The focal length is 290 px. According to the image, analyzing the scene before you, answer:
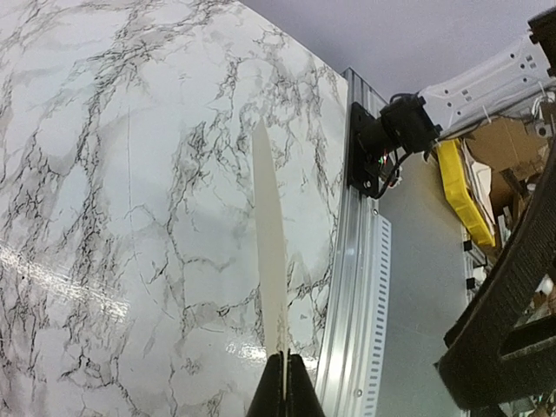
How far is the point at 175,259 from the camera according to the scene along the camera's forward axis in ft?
0.814

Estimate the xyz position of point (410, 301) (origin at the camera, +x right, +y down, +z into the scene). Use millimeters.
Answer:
(218, 150, 456)

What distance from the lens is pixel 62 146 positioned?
207mm

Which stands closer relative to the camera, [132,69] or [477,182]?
[132,69]

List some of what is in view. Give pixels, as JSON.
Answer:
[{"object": "envelope", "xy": [270, 252]}]

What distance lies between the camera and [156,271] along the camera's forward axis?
234 millimetres

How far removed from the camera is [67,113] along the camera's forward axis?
216 mm

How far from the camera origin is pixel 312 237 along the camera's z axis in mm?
356

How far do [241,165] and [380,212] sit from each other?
0.258 meters

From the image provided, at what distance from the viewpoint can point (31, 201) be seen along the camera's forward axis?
0.181 meters

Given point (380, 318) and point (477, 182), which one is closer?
point (380, 318)

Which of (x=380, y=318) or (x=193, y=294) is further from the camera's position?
(x=380, y=318)

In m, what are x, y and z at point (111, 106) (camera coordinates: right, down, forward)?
(-0.172, -0.108, 0.247)

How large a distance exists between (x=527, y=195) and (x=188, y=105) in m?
3.188

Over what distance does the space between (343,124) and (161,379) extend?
0.452 metres

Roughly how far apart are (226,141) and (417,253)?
402mm

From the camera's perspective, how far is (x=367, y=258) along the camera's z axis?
0.414 metres

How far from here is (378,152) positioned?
1.523 ft
